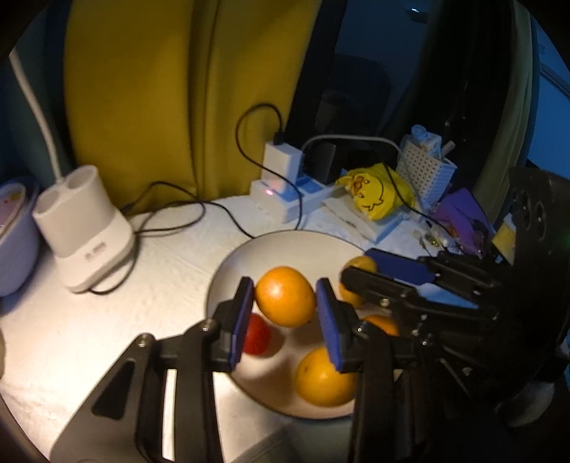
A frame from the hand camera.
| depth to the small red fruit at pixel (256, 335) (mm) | 137 |
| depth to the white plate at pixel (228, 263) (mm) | 178 |
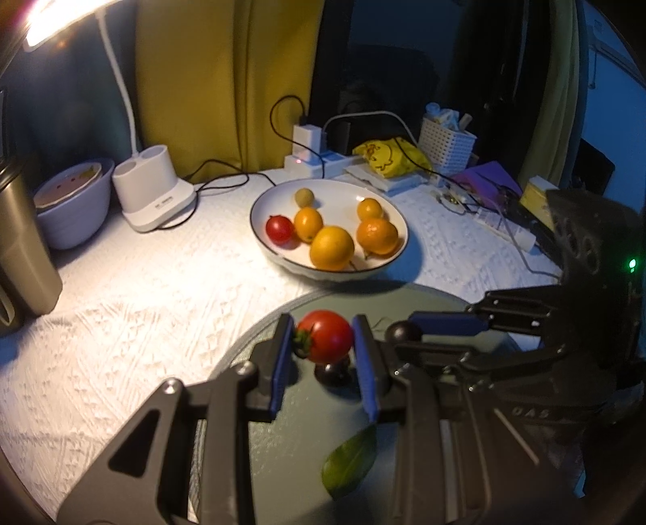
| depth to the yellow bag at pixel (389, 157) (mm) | 373 |
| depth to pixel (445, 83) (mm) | 592 |
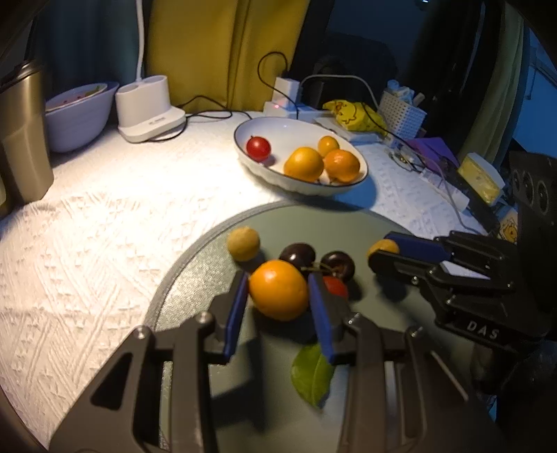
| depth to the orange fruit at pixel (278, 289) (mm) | 110 |
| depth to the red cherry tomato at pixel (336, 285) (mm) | 125 |
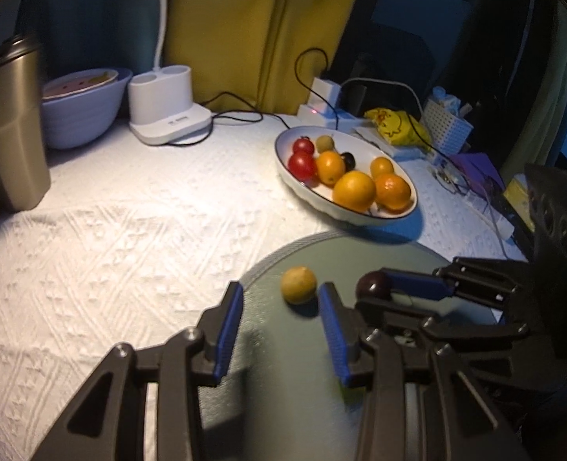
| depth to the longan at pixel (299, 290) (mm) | 145 |
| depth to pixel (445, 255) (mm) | 240 |
